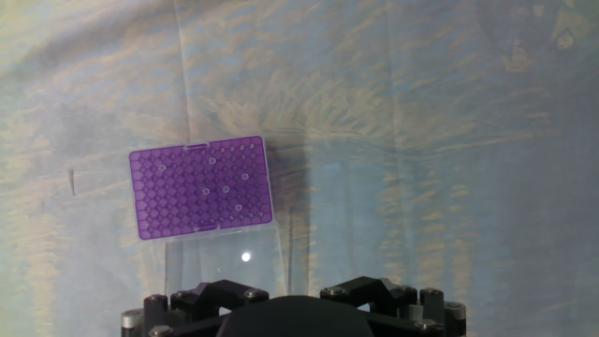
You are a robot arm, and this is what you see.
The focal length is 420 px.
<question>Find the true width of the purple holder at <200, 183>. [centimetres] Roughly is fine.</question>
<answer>8 cm</answer>
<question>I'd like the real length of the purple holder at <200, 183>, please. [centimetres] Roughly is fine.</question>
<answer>12 cm</answer>
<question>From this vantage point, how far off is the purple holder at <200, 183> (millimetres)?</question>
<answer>377 mm</answer>
